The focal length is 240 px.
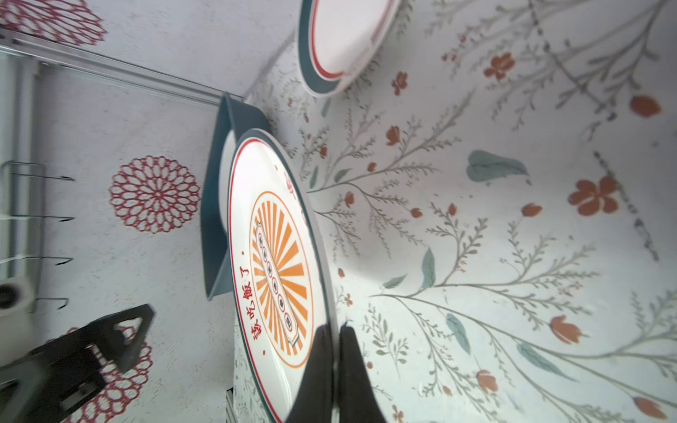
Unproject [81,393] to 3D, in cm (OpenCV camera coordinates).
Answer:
(-25.4, 17.5, 23.5)

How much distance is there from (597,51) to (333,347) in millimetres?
164

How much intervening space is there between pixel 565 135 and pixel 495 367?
123mm

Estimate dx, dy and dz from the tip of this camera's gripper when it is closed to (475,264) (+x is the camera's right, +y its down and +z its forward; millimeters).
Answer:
(87, -16, 52)

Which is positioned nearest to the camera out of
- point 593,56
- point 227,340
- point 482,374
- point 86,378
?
point 593,56

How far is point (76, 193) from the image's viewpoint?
47.4 centimetres

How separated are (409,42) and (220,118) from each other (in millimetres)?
372

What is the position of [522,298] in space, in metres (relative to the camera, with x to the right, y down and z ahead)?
(0.100, 0.047, 0.127)

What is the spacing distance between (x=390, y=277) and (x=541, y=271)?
0.331 feet

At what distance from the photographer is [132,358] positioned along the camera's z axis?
0.26 meters

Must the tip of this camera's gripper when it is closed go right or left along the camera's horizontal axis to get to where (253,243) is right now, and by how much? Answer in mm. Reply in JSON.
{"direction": "left", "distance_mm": 68}

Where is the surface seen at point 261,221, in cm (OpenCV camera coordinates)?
(-5.5, 1.1, 17.6)

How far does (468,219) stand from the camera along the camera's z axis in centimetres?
15.1

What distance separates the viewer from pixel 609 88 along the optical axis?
104 millimetres

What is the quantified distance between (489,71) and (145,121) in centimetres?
67.4

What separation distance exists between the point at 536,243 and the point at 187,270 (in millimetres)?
683

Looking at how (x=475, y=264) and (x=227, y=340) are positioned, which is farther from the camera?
(x=227, y=340)

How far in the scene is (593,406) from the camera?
10.6 centimetres

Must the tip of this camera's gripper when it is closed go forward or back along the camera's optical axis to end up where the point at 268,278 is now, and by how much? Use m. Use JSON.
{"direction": "forward", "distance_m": 0.080}

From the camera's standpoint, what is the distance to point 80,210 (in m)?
0.48

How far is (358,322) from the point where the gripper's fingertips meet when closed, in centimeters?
14.8

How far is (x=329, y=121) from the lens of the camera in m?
0.27

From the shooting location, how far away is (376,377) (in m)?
0.21

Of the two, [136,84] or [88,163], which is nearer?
[88,163]

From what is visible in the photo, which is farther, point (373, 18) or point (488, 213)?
point (373, 18)

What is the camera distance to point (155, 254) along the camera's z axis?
0.55m

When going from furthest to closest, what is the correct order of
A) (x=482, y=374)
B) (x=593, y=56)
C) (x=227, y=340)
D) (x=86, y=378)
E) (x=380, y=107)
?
(x=227, y=340) > (x=86, y=378) > (x=380, y=107) > (x=482, y=374) > (x=593, y=56)
